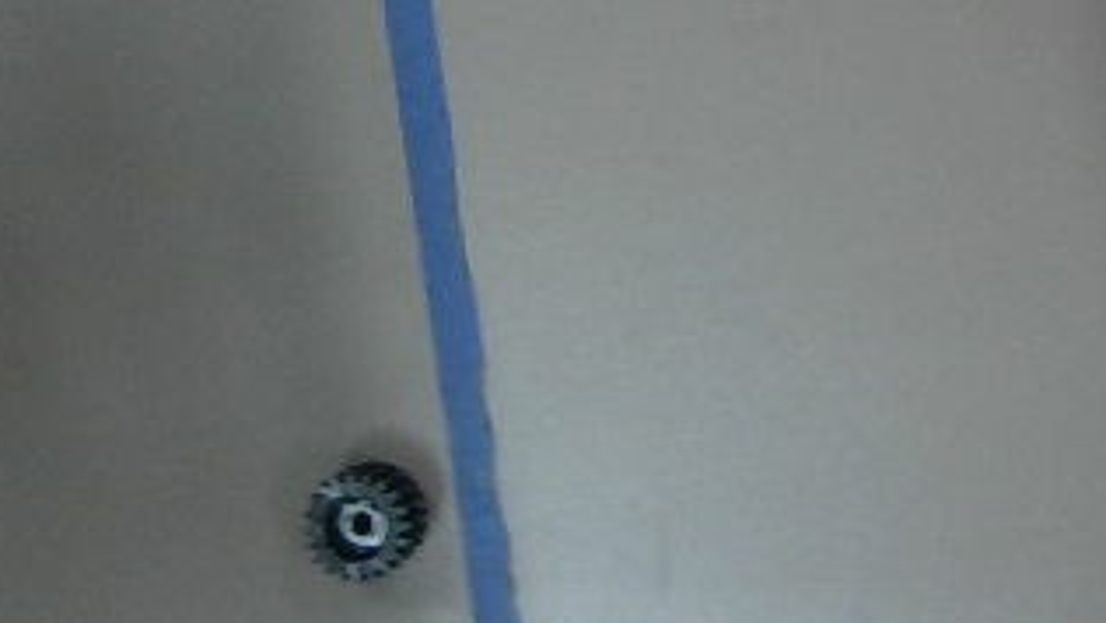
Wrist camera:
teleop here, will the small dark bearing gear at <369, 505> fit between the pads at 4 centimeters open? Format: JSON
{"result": true}
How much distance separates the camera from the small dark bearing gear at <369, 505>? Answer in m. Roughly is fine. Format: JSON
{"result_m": 0.31}
